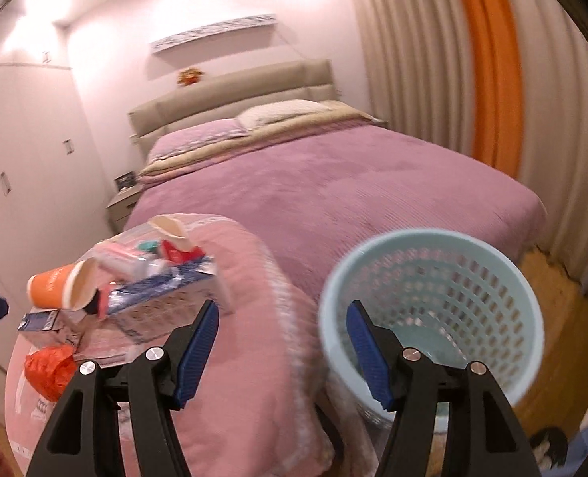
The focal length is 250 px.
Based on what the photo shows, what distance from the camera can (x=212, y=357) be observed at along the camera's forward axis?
0.20m

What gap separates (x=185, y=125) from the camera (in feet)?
5.70

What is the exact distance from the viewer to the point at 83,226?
1.36 metres

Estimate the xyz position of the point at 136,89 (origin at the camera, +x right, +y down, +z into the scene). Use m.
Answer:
(-1.403, -1.366, 1.578)

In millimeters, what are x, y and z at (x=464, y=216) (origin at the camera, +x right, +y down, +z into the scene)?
(498, -67, 591)

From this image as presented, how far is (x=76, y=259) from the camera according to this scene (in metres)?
1.19

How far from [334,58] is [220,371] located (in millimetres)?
2699

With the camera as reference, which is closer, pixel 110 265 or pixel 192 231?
pixel 110 265

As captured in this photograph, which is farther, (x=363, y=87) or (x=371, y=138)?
(x=363, y=87)

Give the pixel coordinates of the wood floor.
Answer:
(553, 290)

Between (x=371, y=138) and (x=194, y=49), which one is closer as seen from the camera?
(x=371, y=138)

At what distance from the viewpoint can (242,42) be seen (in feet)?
5.54

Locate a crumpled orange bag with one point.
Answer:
(49, 368)

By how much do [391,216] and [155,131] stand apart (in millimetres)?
1974

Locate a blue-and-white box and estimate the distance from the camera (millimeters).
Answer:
(165, 290), 201 millimeters

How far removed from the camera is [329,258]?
55.5 centimetres

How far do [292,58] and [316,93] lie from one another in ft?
1.51

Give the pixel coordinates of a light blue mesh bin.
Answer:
(433, 318)

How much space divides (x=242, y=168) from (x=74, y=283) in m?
1.12

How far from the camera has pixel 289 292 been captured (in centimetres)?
25.9

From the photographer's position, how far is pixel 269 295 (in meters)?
0.25

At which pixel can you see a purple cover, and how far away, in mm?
[325, 186], 866 mm

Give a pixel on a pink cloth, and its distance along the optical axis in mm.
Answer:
[253,306], 237 mm
